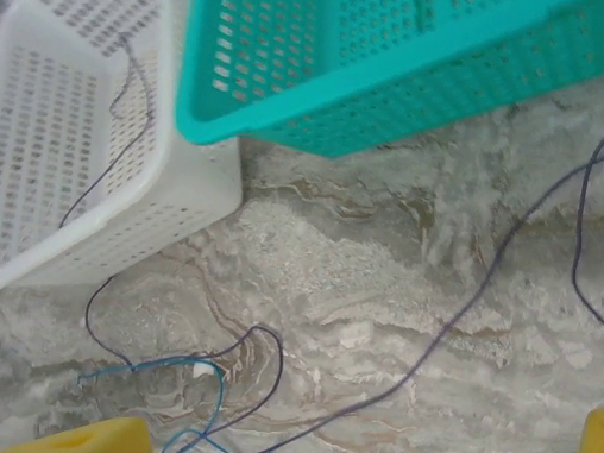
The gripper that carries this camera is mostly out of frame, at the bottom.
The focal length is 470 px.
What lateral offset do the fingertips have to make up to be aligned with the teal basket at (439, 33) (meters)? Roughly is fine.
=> 0.03 m to the right
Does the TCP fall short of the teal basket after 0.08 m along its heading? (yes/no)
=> yes
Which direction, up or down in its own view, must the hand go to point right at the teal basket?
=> up
